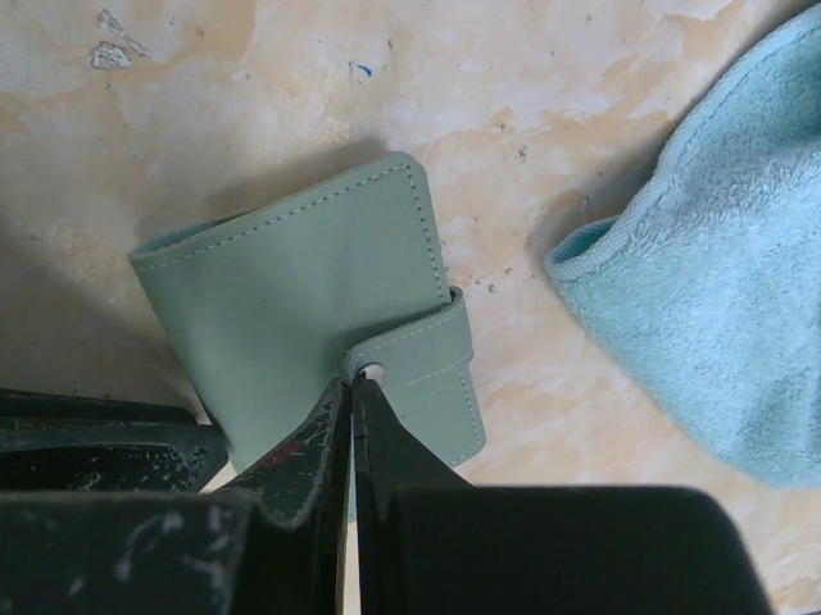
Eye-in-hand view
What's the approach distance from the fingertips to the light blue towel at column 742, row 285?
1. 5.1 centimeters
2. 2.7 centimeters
1
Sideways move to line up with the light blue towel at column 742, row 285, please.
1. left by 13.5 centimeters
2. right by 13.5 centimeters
2
